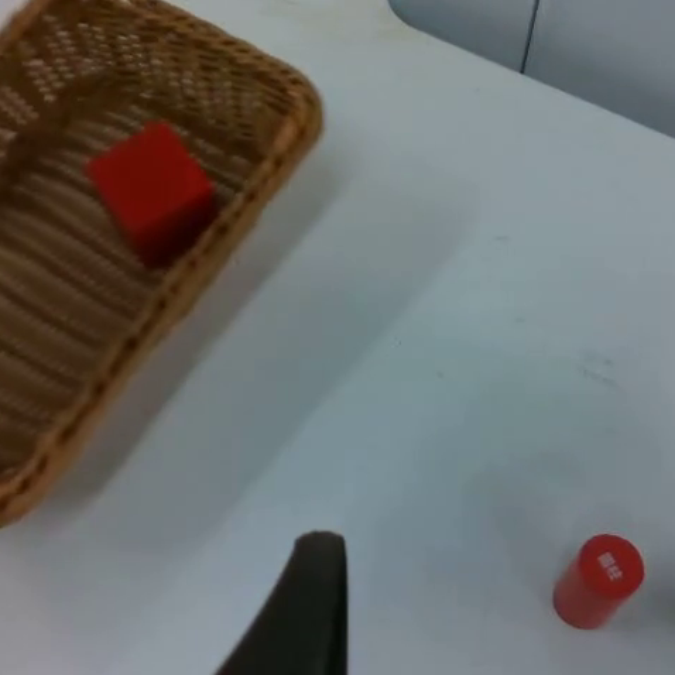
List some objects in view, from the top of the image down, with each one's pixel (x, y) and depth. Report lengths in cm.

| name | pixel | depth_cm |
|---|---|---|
| red cube | [161, 198] | 48.9 |
| red cylinder | [607, 571] | 39.0 |

